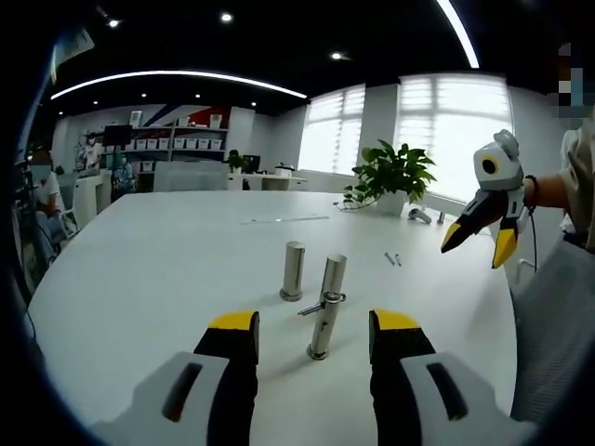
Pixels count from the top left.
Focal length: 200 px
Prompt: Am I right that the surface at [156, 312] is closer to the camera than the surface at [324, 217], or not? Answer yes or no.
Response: yes

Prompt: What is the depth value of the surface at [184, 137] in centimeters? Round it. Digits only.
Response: 394

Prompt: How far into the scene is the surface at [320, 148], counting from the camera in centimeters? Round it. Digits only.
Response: 387

